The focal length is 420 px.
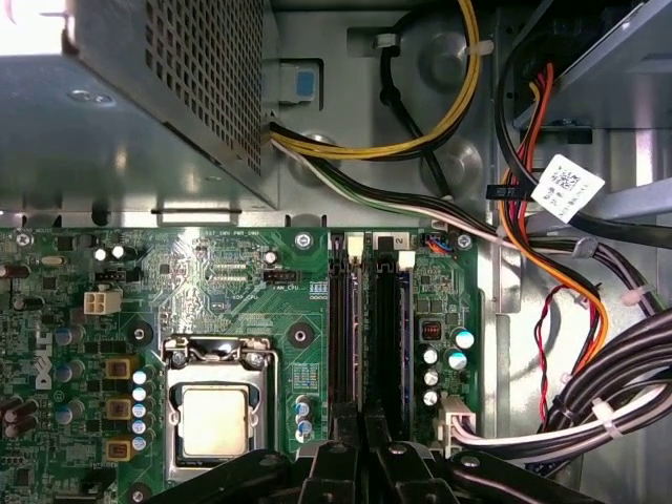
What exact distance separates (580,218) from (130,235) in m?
0.182

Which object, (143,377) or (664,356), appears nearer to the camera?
(664,356)

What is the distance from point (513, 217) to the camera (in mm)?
162

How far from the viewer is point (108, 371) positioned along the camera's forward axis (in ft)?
0.605

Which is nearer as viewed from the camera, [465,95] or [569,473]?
[569,473]

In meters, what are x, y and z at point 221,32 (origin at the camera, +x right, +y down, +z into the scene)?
(-0.030, -0.060, 0.111)

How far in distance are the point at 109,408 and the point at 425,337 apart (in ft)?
0.473

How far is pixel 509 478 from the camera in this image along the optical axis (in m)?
0.094

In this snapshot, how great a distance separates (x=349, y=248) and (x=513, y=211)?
6.6cm

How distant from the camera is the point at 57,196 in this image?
0.159 metres

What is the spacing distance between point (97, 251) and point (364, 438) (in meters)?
0.142

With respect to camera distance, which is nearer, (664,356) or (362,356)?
(664,356)

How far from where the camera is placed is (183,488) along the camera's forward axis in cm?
8.6

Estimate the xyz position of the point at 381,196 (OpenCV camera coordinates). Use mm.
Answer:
(21, -27, 187)

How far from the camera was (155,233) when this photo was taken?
19.4 cm

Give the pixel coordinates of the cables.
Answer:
[589,399]

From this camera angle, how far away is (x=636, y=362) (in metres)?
0.123

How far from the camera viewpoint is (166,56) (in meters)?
0.078
